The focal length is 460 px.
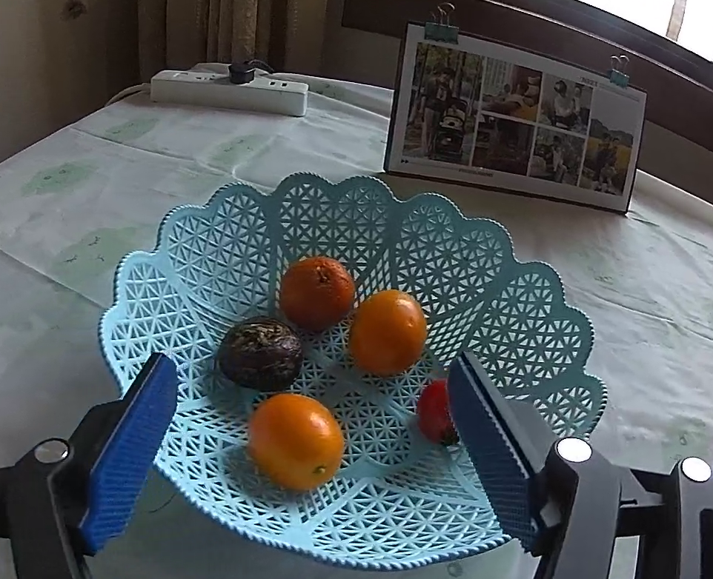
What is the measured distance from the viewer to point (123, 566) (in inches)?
5.22

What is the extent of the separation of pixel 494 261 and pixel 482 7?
2.282 ft

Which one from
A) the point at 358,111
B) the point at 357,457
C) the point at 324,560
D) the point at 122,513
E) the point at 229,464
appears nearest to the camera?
the point at 122,513

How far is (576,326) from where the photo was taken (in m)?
0.206

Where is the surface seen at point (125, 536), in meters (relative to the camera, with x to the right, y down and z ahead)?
(-0.086, 0.099, 0.142)

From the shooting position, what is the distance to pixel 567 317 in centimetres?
21.3

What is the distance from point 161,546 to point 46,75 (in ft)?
2.530

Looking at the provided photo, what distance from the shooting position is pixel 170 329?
19.6 centimetres

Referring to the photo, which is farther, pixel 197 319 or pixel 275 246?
pixel 275 246

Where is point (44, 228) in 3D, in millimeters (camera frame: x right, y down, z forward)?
(-218, -39, 263)

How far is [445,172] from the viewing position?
418 millimetres

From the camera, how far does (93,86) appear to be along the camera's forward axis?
690 millimetres

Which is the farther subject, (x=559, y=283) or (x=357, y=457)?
(x=559, y=283)

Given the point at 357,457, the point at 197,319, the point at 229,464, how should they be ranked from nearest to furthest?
the point at 229,464 < the point at 357,457 < the point at 197,319

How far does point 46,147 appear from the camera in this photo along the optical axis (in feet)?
1.137

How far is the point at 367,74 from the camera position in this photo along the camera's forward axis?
84.4 centimetres

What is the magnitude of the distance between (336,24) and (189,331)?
0.807 meters

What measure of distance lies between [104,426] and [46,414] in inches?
5.22

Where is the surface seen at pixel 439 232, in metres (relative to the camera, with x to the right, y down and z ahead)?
(0.050, -0.034, 0.270)

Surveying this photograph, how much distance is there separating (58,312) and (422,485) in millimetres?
208

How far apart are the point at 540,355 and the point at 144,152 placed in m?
0.358

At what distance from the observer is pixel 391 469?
191mm

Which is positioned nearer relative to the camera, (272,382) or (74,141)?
(272,382)
